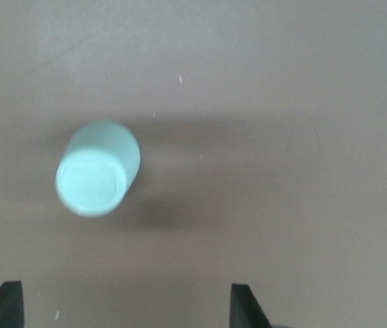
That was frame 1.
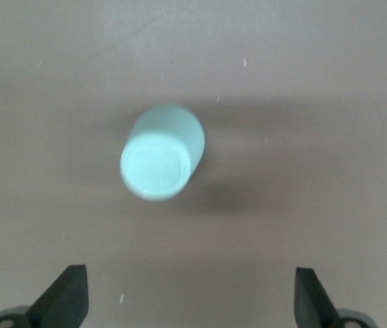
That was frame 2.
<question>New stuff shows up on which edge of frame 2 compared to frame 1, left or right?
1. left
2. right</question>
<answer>1</answer>
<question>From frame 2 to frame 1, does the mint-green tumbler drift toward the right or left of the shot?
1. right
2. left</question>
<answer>2</answer>
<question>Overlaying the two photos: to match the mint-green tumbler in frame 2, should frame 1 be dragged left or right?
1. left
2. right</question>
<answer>2</answer>
